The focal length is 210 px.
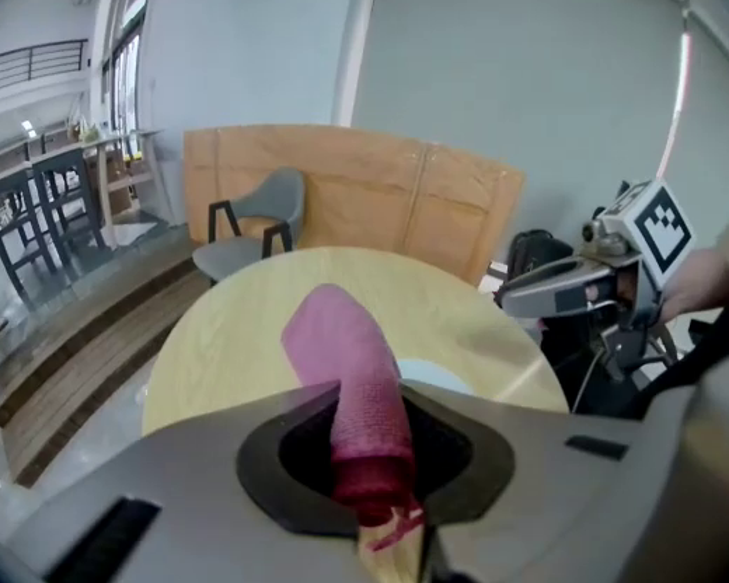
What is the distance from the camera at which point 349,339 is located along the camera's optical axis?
110mm

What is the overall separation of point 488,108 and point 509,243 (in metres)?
0.707

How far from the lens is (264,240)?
0.749 meters

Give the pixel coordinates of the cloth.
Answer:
(344, 362)

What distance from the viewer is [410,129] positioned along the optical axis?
0.846 metres

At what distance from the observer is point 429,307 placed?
388mm

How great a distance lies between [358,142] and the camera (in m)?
0.774

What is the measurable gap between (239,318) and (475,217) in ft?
2.929

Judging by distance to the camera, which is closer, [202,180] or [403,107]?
[403,107]

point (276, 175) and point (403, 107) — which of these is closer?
point (403, 107)

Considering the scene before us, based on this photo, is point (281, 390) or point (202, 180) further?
point (202, 180)

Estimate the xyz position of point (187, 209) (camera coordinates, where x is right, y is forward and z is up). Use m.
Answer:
(-1.457, 1.350, 0.640)

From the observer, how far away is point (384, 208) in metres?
0.900

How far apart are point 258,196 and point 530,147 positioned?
1.421 metres

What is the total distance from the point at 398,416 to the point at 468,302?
409 mm

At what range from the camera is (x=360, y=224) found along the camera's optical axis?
98.1 cm

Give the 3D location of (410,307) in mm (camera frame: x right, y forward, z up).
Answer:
(83, 379, -30)

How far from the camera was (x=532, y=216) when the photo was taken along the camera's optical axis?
2.945ft
